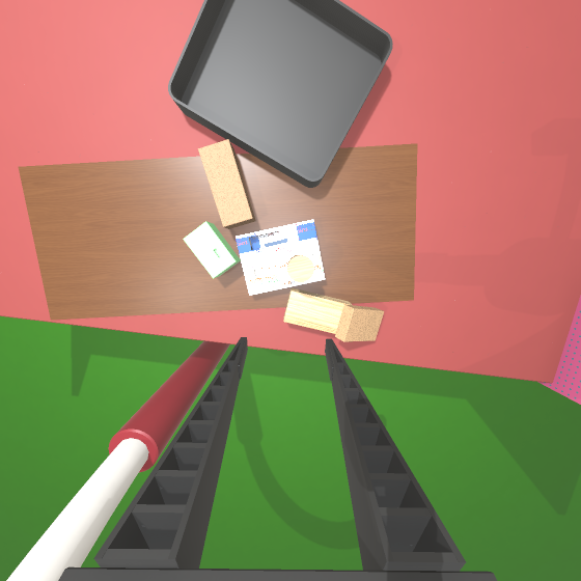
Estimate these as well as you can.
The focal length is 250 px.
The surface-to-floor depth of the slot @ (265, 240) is 1.5cm.
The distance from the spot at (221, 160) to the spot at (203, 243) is 12.1cm.
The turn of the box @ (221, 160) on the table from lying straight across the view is 74 deg.
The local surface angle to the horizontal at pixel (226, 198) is 0 deg.
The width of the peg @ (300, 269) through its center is 3.6cm.
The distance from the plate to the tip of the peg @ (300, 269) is 6.4cm.
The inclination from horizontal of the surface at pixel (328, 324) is 0 deg.
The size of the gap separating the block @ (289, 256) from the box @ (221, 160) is 1.6cm.
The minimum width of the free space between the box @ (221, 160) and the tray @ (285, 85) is 0.7cm.
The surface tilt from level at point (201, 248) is 0 deg.
